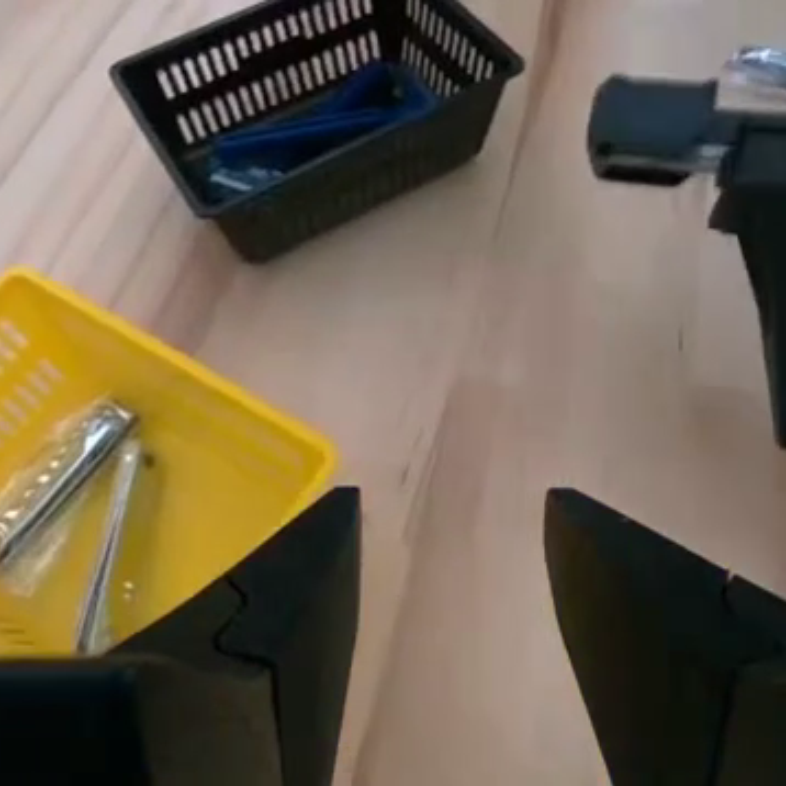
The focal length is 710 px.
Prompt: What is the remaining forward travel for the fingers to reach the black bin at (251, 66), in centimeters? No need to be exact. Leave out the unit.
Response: 29

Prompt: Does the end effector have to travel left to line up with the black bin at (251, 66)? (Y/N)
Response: Y

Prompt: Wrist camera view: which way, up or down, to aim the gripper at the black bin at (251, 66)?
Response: up

